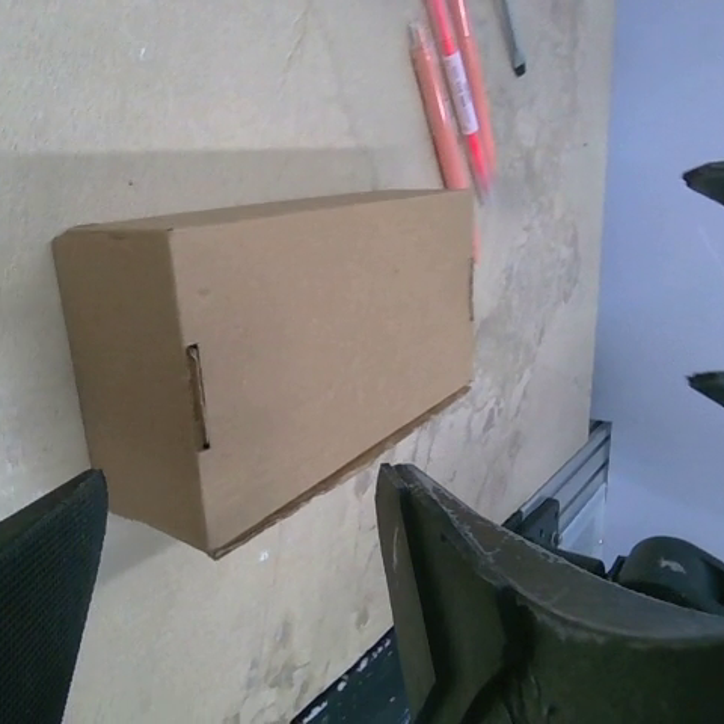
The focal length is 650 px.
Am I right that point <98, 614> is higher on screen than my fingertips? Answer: No.
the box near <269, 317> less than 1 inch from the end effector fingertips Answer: No.
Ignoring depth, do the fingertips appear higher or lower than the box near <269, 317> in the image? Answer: Lower.
